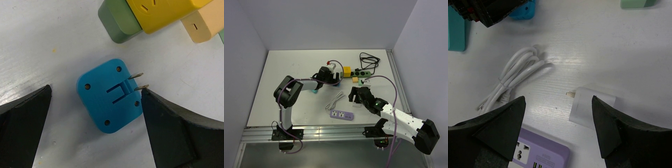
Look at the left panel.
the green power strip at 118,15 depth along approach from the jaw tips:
2 in
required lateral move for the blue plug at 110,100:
right
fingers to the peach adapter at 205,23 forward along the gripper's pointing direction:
3 in
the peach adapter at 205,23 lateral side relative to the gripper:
right
